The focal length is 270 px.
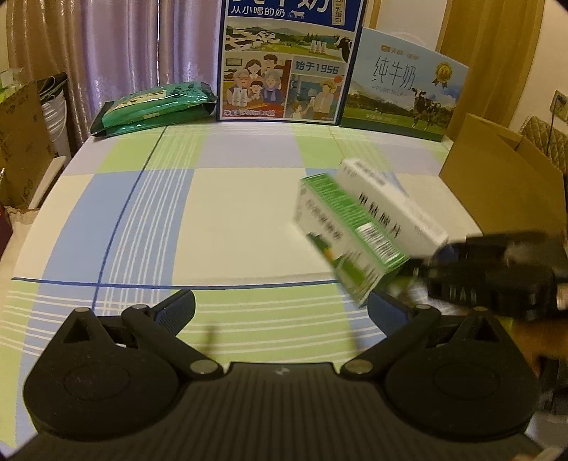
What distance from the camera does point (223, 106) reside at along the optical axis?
402 mm

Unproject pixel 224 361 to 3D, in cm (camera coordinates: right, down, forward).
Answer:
(-4.1, 9.7, 17.0)

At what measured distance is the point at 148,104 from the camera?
14.02 inches

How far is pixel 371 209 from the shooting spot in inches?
8.98

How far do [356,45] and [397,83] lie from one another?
11.2 cm

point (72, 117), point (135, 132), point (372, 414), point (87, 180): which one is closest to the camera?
point (372, 414)

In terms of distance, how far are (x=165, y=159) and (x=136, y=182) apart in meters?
0.058

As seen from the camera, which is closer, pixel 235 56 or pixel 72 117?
pixel 235 56

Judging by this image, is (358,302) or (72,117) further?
(72,117)

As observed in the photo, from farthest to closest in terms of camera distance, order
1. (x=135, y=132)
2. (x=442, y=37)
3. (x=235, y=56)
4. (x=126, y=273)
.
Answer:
(x=442, y=37) → (x=135, y=132) → (x=235, y=56) → (x=126, y=273)

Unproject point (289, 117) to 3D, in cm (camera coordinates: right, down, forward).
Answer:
(1.3, -19.4, 44.0)

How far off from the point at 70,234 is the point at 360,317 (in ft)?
0.995

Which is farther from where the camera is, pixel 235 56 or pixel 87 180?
pixel 235 56

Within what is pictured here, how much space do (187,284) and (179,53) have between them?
4.135 feet

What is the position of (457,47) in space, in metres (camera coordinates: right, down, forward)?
(0.463, -0.477, 0.464)

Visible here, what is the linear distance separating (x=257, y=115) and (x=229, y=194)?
0.671 ft

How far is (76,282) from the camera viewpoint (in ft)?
0.610

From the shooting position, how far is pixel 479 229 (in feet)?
1.037

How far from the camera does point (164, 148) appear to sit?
1.135 ft

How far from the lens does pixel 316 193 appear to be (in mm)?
231

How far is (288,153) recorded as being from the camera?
1.226 ft

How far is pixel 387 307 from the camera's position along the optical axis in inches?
4.32

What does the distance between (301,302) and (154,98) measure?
1.242ft
